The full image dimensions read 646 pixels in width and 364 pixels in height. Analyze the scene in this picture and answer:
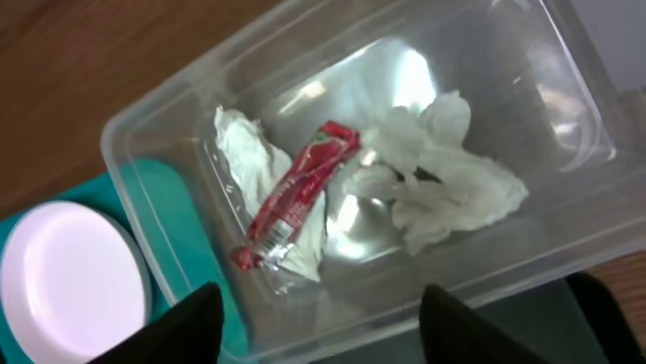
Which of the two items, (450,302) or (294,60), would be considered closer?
(450,302)

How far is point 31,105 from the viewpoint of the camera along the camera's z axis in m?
0.356

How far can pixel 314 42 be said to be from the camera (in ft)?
0.800

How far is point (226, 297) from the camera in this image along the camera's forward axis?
30.5 cm

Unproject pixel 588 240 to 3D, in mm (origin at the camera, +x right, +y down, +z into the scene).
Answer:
(168, 37, 203)

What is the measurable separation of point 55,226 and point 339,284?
0.304 meters

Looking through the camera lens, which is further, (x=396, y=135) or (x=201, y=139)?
(x=201, y=139)

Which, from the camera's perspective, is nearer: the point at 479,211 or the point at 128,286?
the point at 479,211

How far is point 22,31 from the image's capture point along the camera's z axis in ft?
1.145

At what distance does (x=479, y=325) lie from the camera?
0.221 ft

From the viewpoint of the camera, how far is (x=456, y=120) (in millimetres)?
237

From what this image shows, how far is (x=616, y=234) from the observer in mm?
205

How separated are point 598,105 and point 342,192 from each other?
0.631 ft

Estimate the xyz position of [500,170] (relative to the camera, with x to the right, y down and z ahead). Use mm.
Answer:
(123, -7, 223)

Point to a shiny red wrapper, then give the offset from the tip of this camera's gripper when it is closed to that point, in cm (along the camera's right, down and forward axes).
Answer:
(302, 187), offset (-1.4, -2.9, 16.4)

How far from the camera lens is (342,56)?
0.267 meters

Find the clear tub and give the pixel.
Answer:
(546, 91)

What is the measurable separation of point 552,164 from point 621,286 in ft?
0.349

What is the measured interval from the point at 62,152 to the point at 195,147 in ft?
0.581
